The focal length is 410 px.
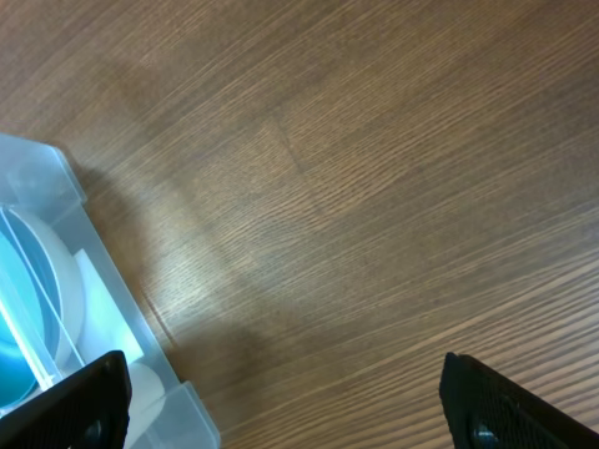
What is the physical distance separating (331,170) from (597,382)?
0.25 m

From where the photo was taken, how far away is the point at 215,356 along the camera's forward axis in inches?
14.68

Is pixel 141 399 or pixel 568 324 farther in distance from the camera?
pixel 141 399

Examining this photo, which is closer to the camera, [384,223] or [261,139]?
[384,223]

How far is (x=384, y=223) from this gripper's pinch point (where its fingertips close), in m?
0.24

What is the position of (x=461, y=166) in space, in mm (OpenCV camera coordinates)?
(121, -43, 303)

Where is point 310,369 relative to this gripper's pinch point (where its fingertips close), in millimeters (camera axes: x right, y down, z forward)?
(10, 91, 254)

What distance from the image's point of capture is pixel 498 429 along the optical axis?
0.243ft

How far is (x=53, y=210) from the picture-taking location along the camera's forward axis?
1.235 feet

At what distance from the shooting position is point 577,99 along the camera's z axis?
0.28 metres

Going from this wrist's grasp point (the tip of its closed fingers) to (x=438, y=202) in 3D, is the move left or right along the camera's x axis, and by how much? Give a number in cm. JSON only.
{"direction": "right", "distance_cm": 10.7}

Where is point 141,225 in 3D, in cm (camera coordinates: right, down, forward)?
(-15.0, 0.1, 38.3)

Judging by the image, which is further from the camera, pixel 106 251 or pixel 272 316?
pixel 106 251

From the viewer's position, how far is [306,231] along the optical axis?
340mm

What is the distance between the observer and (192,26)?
352 millimetres

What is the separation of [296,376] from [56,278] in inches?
8.82

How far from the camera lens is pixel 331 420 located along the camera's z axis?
348 millimetres

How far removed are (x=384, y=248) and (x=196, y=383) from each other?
219 millimetres

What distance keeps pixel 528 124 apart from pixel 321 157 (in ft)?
0.50

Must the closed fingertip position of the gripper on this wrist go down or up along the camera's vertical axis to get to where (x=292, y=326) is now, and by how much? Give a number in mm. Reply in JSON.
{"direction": "down", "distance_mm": 53}

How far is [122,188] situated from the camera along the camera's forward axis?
385 millimetres

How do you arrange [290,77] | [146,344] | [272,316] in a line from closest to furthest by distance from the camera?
[290,77]
[272,316]
[146,344]

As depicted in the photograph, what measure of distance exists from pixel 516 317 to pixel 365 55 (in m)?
0.23

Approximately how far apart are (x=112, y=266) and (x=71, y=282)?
3.8cm

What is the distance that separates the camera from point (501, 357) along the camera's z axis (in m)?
0.31

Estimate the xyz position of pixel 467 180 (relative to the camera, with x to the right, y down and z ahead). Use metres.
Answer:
(0.125, -0.033, 0.303)

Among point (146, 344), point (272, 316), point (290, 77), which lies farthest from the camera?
point (146, 344)
